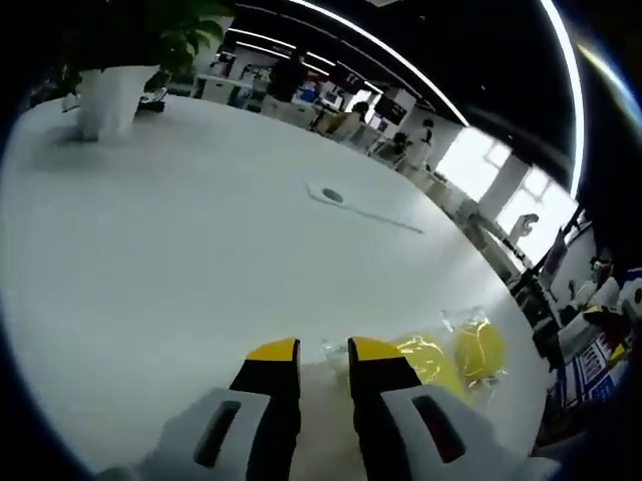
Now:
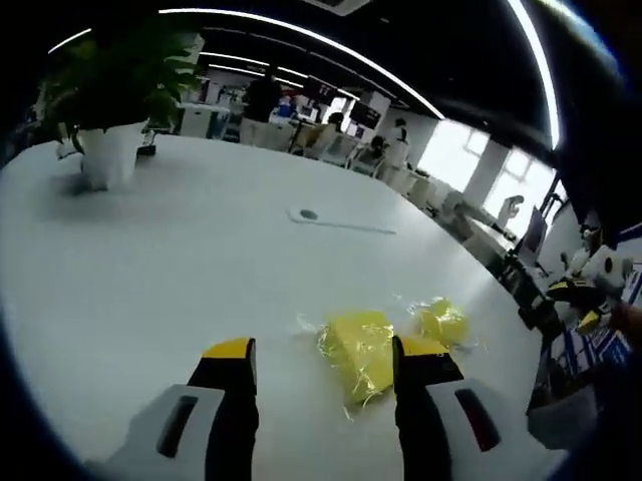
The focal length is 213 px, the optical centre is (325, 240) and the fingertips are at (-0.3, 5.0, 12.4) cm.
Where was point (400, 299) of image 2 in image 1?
[424, 306]
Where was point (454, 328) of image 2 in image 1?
[494, 355]
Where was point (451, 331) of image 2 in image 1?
[492, 358]
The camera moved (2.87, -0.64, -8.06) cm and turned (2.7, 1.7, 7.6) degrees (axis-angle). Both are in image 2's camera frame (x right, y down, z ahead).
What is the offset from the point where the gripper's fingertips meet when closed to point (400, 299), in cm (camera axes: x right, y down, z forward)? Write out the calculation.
Same point in image 1: (424, 306)
Lens distortion: too large to triangulate
Estimated depth: about 32.7 cm
Right of the camera: about 12.4 cm
Down from the camera: about 9.7 cm
From the fingertips = (right, down, depth) - fingertips = (12.4, 9.7, 32.7) - (-0.3, 5.0, 12.4) = (12.7, 4.7, 20.3) cm
Would the fingertips close on that exact spot? no
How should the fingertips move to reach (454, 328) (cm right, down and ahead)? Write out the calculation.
Same point in image 1: (494, 355)
Lens distortion: too large to triangulate
Estimated depth: about 24.9 cm
Right of the camera: about 18.9 cm
Down from the camera: about 12.7 cm
From the fingertips = (right, down, depth) - fingertips = (18.9, 12.7, 24.9) - (-0.3, 5.0, 12.4) = (19.2, 7.7, 12.5) cm
Would the fingertips close on that exact spot? no
